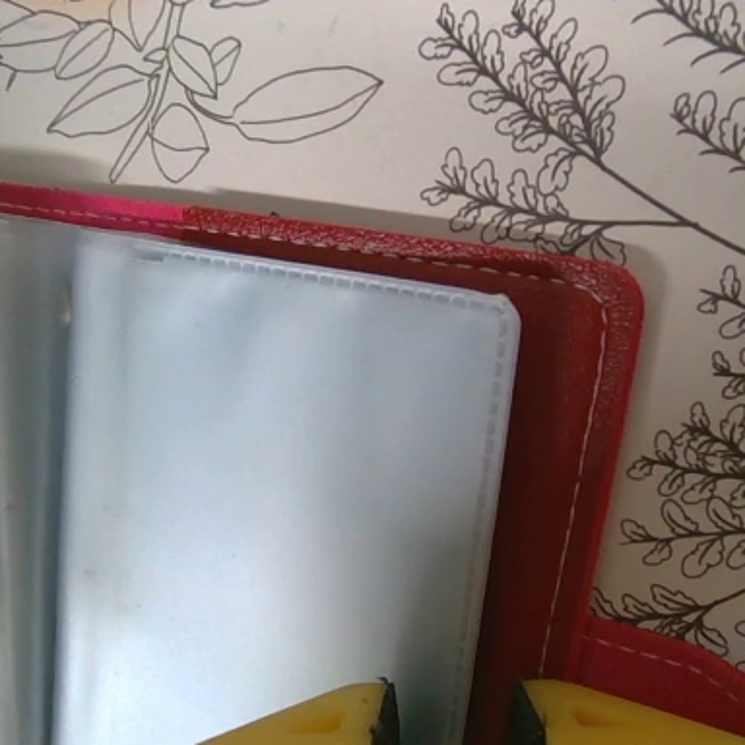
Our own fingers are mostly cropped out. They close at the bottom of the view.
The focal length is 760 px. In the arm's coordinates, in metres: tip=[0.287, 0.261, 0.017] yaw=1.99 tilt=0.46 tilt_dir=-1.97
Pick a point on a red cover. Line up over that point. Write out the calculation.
Red cover: pixel (579, 305)
Spot straight below the gripper: (457, 715)
Error right in the image ~ 0.014 m
Error up in the image ~ 0.049 m
Image right, in the arm's axes = (cos(yaw), sin(yaw)) = (cos(1.99), sin(1.99)) = (-0.407, 0.913)
Image up, in the arm's axes = (-sin(yaw), cos(yaw)) = (-0.913, -0.407)
Move = error right * image right + error up * image up = 0.014 * (-0.407, 0.913) + 0.049 * (-0.913, -0.407) = (-0.050, -0.007) m
Goal = tip + move = (0.287, 0.261) + (-0.050, -0.007) = (0.237, 0.254) m
Length of the move = sqrt((-0.050)**2 + (-0.007)**2) = 0.050 m
Lined up already (within 0.02 m)? 0.050 >= 0.02, so no
